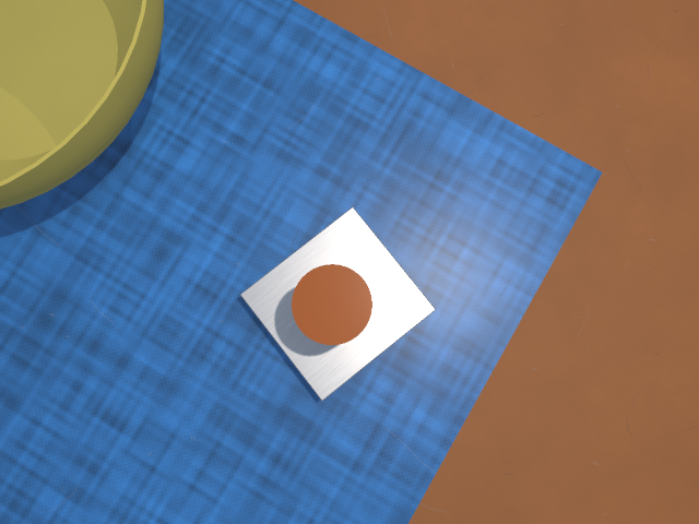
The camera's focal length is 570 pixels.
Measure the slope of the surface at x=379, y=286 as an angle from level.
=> 0 degrees
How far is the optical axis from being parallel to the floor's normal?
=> 7 degrees
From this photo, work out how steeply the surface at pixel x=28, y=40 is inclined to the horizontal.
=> 0 degrees
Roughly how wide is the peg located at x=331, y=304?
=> 3.6 centimeters
